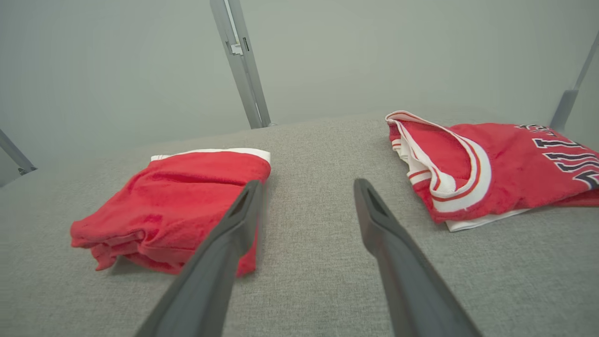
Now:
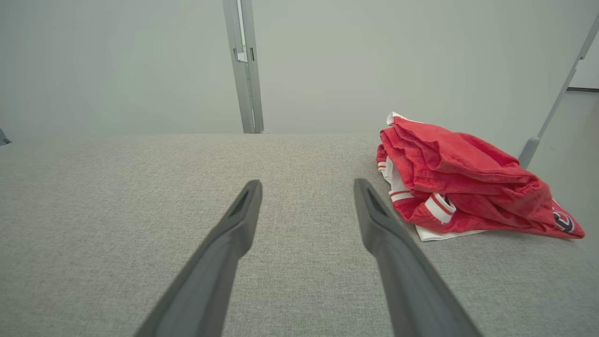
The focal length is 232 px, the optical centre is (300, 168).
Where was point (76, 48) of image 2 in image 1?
[76, 70]
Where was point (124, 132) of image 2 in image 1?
[137, 144]
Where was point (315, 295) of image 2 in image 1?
[327, 310]
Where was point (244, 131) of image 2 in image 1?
[251, 126]
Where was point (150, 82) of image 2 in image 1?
[152, 91]
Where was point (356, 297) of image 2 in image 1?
[376, 310]
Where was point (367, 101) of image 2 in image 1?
[375, 74]
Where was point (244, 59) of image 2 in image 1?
[239, 51]
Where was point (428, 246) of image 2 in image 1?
[460, 237]
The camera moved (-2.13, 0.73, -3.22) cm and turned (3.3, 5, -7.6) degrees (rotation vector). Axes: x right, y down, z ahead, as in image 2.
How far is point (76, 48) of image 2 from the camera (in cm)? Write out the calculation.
Match in image 1: (76, 70)
Lens distortion: too large to triangulate
Depth ~ 68.6 cm
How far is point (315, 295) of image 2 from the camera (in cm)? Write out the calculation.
Match in image 1: (327, 310)
Lens distortion: small
Corrected for the turn = (327, 310) rotated by (-3.3, -5, 7.6) degrees = (287, 330)
Parallax in y = 330 - 295 = 35 px
Pixels from centre = 330 - 168 = 162 px
Depth = (focal length * move down - pixels from centre * move ahead) / parallax = (232 * 0.73 - 162 * (-3.22)) / 35 = (169.36 - (-521.64)) / 35 = 691 / 35 = 19.7 cm
